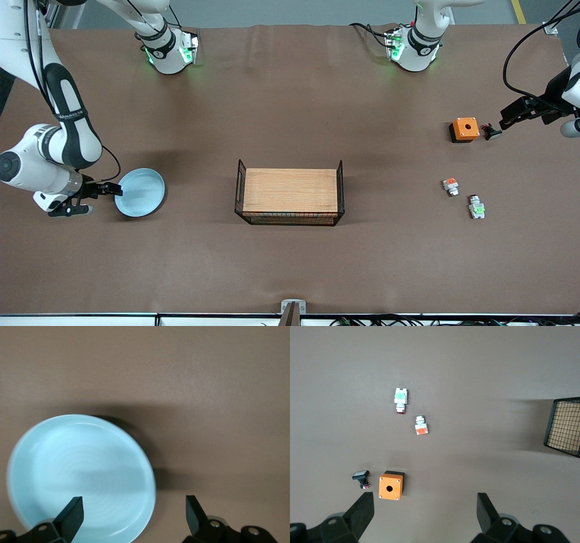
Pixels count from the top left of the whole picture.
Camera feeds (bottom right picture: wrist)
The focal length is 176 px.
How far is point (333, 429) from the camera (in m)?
0.626
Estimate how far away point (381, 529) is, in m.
0.680
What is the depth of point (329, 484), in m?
0.661
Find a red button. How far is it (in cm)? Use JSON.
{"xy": [401, 400], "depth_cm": 57.2}
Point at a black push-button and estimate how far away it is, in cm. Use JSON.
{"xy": [360, 477], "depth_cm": 61.7}
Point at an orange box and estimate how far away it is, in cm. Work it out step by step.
Pixel: (390, 485)
Opposite edges: (379, 484), (403, 486)
Size in pixels = √((403 - 379)² + (486 - 484)²) = 24 px
True size ≈ 8.0 cm
Depth = focal length · true size / size in pixels = 176 · 8.0 / 24 = 58.7 cm
